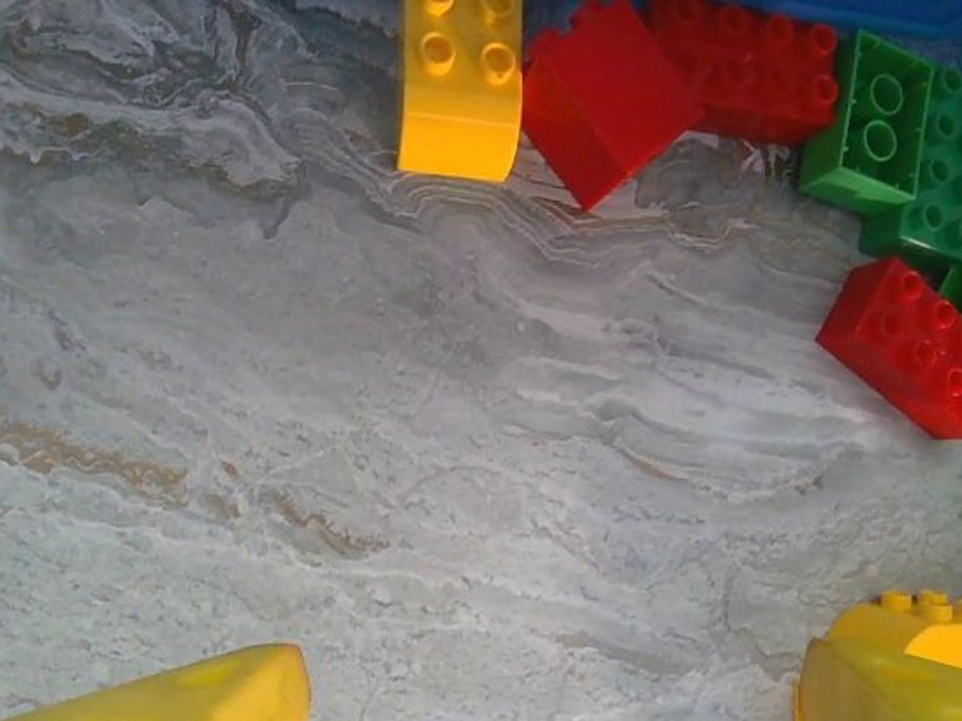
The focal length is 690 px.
If the yellow lego at column 459, row 123 is to end up where the red plastic brick at column 609, row 101 is now, must it go right or left in the camera view?
right
If the image were rotated 90 degrees clockwise, would the red plastic brick at column 609, row 101 be below or above the yellow lego at column 459, row 123?
below
